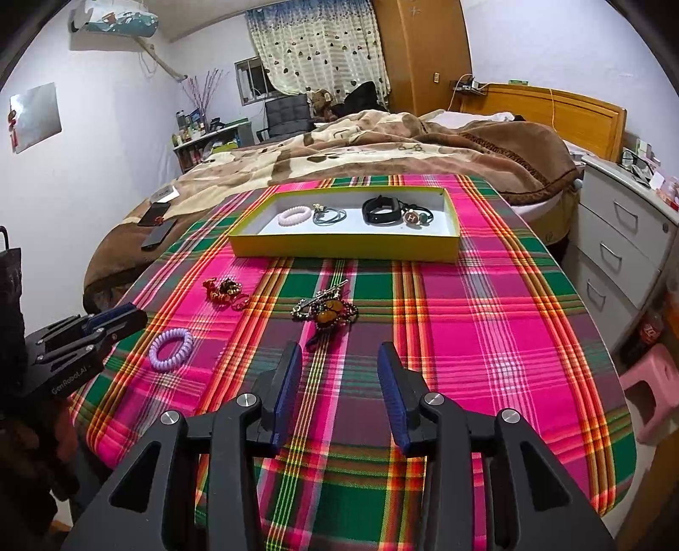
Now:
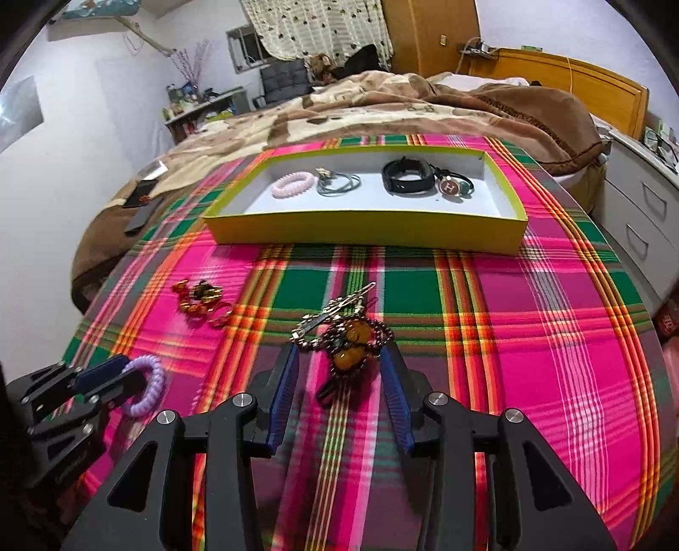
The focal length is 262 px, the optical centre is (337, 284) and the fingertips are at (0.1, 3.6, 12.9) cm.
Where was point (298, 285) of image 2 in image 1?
[297, 283]
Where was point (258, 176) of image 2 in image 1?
[267, 208]
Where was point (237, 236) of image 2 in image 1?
[252, 251]
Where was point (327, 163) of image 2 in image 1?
[321, 200]
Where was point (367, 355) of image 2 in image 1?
[339, 318]
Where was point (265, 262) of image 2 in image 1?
[273, 269]
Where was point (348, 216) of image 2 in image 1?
[334, 238]
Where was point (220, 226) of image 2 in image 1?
[239, 242]
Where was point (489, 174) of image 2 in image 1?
[446, 207]
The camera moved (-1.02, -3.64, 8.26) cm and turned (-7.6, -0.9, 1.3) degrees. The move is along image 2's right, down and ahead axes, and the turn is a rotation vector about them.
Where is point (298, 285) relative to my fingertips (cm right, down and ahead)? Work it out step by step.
Match in image 1: (297, 283)
Lens distortion: small
Without the rotation = (297, 283) rotated by (7.6, 0.9, -1.3) degrees = (300, 249)
Disparity in y = 249 - 285 = -36 px
Pixels from centre = 249 - 284 = -35 px
Depth = (focal length * move down - pixels from centre * move ahead) / disparity = (262 * (-3.64) - (-35) * 8.26) / (-36) = (-953.68 - (-289.1)) / (-36) = -664.58 / (-36) = 18.5 cm
Right of the camera = (x - centre x) * depth / focal length = (298 - 337) * 18.5 / 262 = -2.8 cm
Down from the camera = (y - centre y) * depth / focal length = (285 - 284) * 18.5 / 262 = 0.1 cm
From the fingertips = (right, down, depth) - fingertips = (-2.8, 0.1, 18.5) - (0.1, 3.6, 12.9) = (-2.9, -3.5, 5.6) cm
Between the fingers? no
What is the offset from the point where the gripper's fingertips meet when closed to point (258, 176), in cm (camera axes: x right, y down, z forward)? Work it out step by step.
Match in image 1: (267, 208)
Lens distortion: small
Without the rotation = (267, 208) rotated by (7.6, 0.9, -1.3) degrees = (266, 171)
Disparity in x = 266 - 258 = 8 px, too small to triangulate
Estimated depth: about 30.3 cm
Right of the camera: about -10.1 cm
Down from the camera: about -13.7 cm
From the fingertips = (right, down, depth) - fingertips = (-10.1, -13.7, 30.3) - (0.1, 3.6, 12.9) = (-10.2, -17.3, 17.4) cm
Between the fingers? no
